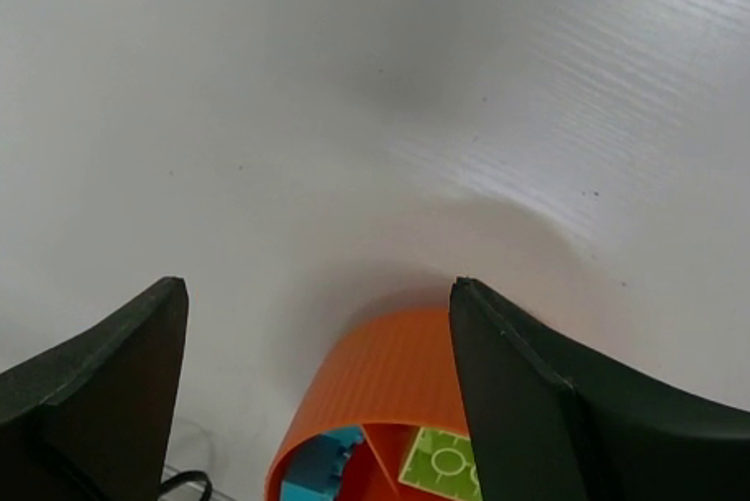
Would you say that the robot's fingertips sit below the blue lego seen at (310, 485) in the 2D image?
No.
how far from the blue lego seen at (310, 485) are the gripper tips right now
7.0 inches.
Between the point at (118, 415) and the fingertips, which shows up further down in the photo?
The point at (118, 415).
